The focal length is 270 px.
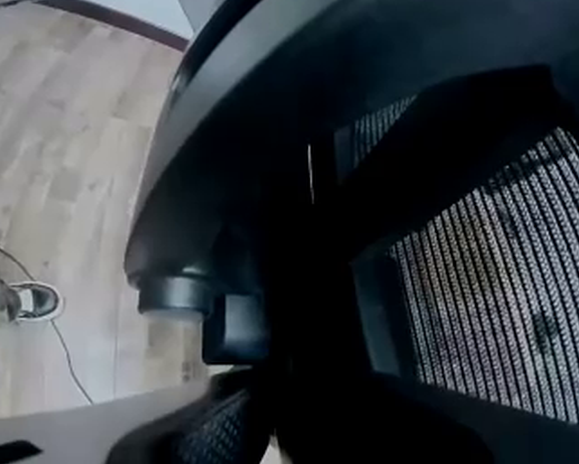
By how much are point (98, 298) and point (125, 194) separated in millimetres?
398

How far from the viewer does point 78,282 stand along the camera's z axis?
73.3 cm

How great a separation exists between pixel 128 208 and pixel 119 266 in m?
0.224

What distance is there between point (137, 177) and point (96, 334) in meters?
0.598

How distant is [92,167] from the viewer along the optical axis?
89.6 centimetres

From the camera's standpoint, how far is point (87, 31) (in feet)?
3.579

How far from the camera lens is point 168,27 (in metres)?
1.346

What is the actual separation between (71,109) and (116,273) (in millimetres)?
737

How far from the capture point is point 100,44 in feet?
3.654

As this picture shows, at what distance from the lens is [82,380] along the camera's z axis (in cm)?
62.6

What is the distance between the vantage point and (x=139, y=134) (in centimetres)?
107.0

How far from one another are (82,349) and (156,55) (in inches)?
59.15

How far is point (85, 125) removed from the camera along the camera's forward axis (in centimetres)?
93.4

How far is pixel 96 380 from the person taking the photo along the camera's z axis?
0.650 m

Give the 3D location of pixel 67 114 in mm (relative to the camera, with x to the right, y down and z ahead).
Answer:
(-915, -480, 900)

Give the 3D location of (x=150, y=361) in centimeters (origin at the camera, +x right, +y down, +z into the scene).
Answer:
(-44.0, 40.8, 76.5)

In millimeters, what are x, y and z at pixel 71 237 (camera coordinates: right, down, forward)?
(-718, 17, 767)
